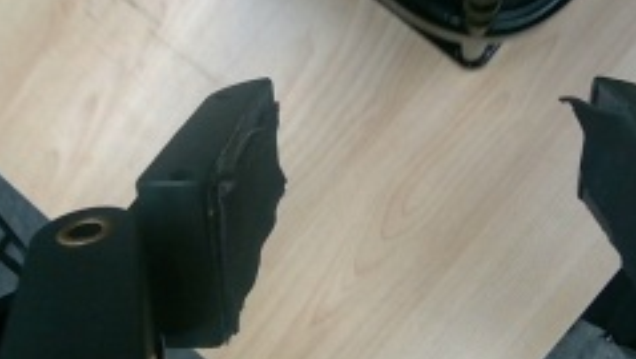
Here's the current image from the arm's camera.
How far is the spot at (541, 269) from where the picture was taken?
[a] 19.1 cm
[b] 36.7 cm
[b]
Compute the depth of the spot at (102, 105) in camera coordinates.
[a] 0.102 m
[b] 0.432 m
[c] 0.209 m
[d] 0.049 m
[b]
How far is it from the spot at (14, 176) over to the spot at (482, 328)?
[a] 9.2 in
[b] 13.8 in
[b]
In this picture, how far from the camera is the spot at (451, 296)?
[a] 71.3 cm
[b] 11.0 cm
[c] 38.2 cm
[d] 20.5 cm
[c]
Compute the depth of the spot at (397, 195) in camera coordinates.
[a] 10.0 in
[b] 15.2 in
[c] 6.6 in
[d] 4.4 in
[b]
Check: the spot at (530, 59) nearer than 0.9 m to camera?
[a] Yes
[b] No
[a]
